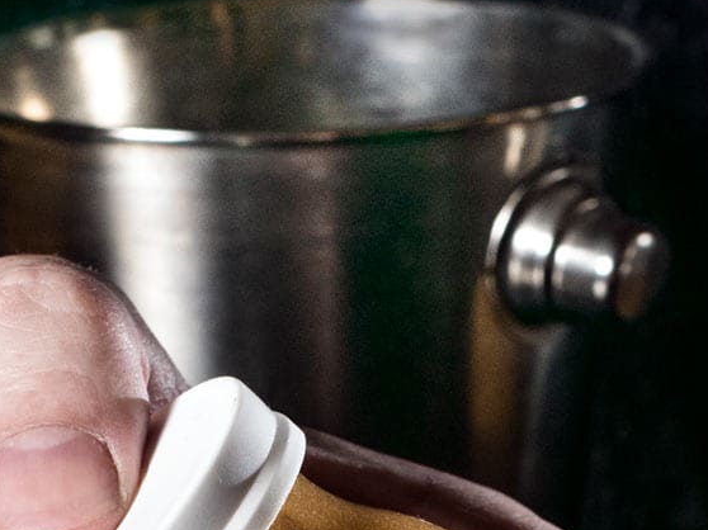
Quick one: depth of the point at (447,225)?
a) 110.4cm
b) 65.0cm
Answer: b
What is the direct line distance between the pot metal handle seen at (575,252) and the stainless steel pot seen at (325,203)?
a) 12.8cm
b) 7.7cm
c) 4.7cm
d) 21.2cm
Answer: c
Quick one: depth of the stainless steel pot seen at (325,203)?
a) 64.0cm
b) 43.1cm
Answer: a
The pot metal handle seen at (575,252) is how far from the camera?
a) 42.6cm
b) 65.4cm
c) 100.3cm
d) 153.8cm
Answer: b
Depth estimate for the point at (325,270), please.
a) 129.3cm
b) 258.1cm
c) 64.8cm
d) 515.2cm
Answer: c
